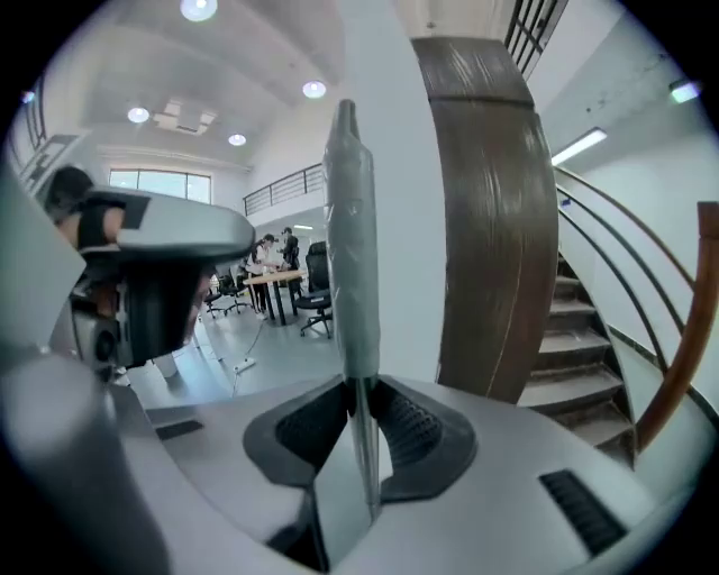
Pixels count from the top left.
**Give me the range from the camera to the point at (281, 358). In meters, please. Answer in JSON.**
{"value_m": 1.649}

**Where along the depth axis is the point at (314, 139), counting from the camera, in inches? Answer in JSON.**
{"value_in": 172.6}

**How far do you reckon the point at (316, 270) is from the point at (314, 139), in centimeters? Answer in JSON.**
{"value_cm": 514.4}

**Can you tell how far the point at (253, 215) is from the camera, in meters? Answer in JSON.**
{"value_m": 5.735}

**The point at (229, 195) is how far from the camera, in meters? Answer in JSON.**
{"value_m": 5.221}

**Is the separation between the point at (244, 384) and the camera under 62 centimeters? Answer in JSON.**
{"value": false}

